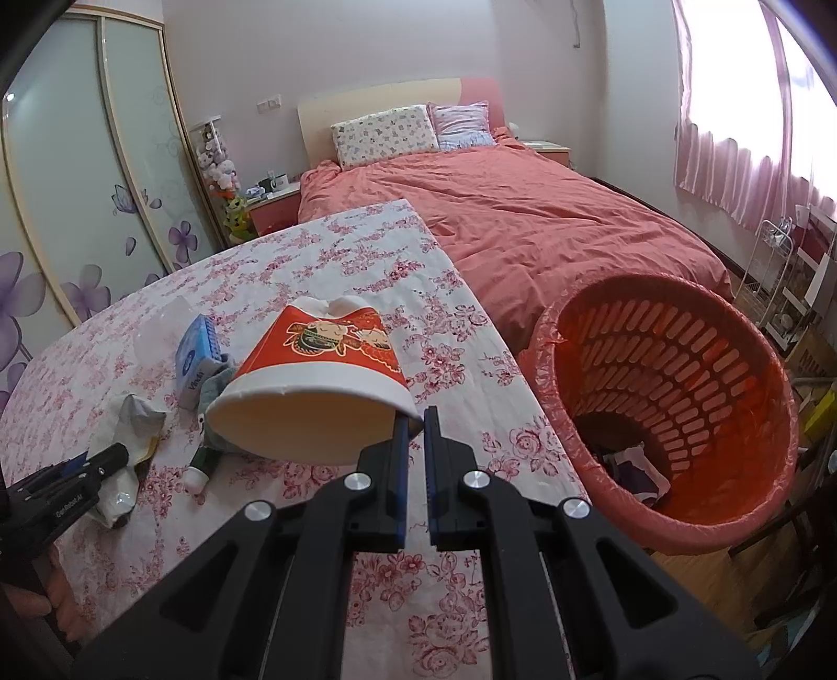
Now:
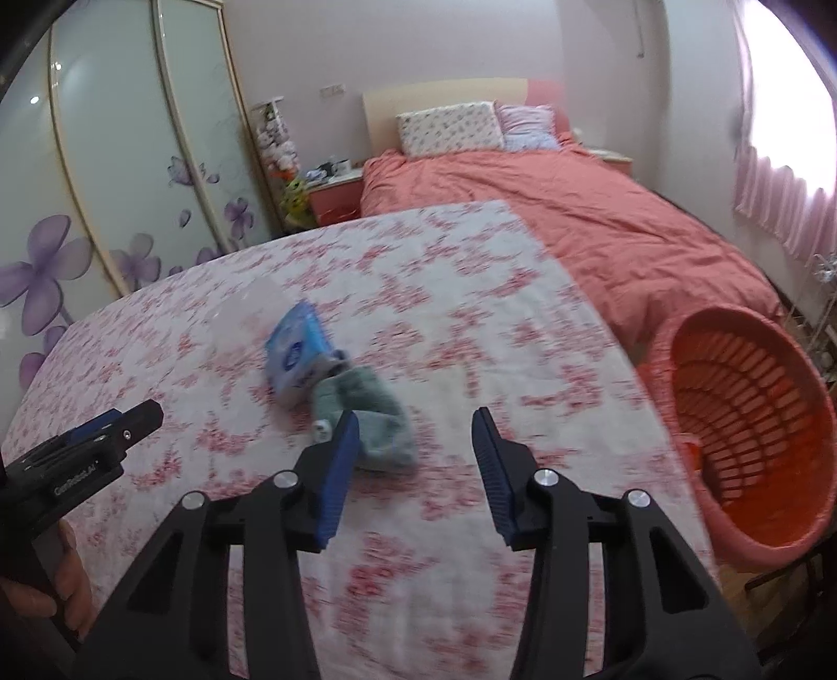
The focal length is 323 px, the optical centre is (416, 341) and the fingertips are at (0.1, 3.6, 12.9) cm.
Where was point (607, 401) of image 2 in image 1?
[468, 380]
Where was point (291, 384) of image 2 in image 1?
[186, 386]
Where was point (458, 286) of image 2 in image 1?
[341, 286]
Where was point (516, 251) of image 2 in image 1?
[402, 246]
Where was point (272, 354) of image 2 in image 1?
[178, 364]
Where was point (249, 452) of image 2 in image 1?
[162, 451]
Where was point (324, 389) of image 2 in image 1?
[205, 387]
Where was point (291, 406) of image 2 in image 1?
[192, 406]
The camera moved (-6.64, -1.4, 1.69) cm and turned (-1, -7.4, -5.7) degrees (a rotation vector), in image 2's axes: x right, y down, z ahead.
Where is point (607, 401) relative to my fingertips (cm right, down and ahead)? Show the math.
Same point in image 1: (468, 380)
Lens distortion: too large to triangulate
Depth by eye ≈ 18.0 cm
Right of the camera ≈ 12.4 cm
Down from the camera ≈ 3.9 cm
From the fingertips = (right, down, depth) - fingertips = (12.4, 3.9, 18.0) - (0.1, 3.6, 12.9) = (12.3, 0.3, 5.1) cm
Between the fingers? no
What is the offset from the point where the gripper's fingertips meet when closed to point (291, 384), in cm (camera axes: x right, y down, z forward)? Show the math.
Same point in image 1: (186, 386)
Lens distortion: too large to triangulate
Depth by eye ≈ 20.1 cm
Right of the camera ≈ -8.3 cm
Down from the camera ≈ 2.8 cm
From the fingertips = (right, down, depth) - fingertips = (-8.3, 2.8, 20.1) - (0.1, 3.6, 12.9) = (-8.4, -0.8, 7.2) cm
Between the fingers? no
